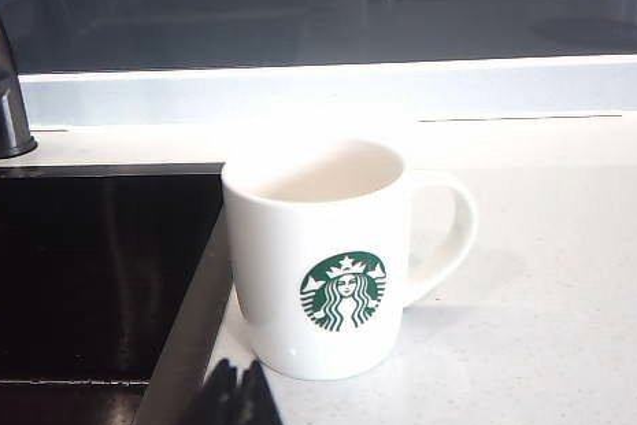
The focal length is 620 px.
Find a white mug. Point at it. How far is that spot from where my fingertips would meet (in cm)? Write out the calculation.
Where the fingertips would meet: pixel (242, 387), depth ≈ 9.6 cm
White mug: pixel (318, 211), depth ≈ 24.7 cm
Ahead = object depth - fingertip depth = 24.7 - 9.6 = 15.1 cm
Right of the fingertips ≈ 1.6 cm
Down from the fingertips ≈ -1.1 cm
Total distance = √(ahead² + right² + down²) = √(15.1² + 1.6² + (-1.1)²) = 15.2 cm
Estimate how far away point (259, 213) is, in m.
0.254
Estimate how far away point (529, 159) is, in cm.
50.4
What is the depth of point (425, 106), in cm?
61.4
